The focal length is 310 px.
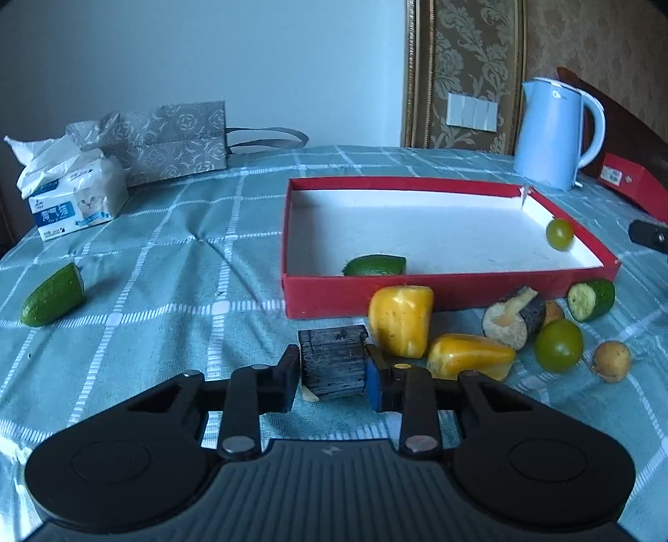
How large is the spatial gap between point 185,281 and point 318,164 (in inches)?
13.52

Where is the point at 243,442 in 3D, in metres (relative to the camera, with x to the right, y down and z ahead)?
(-0.019, 0.036, 0.060)

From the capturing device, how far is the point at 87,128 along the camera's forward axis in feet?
1.15

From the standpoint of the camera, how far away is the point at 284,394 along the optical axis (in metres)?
0.10

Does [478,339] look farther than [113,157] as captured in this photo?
No

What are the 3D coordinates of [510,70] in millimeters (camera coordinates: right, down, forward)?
(523, -603, 642)

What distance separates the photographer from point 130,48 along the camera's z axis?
1.574 feet

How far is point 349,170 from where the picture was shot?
472 millimetres

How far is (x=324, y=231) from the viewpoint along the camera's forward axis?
29.4cm

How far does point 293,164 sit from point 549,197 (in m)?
0.46

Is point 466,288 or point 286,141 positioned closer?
point 466,288

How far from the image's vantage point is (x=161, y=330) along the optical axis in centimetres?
18.3

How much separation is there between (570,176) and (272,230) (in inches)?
24.97

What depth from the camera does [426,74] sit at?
24.47 inches

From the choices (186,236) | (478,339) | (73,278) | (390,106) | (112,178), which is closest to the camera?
(478,339)

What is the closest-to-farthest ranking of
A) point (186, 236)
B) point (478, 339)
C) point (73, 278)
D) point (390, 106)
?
point (478, 339) → point (73, 278) → point (186, 236) → point (390, 106)

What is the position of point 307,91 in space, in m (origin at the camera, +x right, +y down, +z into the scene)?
(-0.055, -0.444, 0.649)

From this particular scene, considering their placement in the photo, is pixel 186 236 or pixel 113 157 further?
pixel 113 157

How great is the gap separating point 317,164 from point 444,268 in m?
0.33

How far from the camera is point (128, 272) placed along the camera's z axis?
0.24 metres

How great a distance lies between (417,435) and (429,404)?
15 millimetres

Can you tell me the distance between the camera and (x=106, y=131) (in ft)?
1.18

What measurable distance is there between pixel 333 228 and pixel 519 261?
7.29 inches
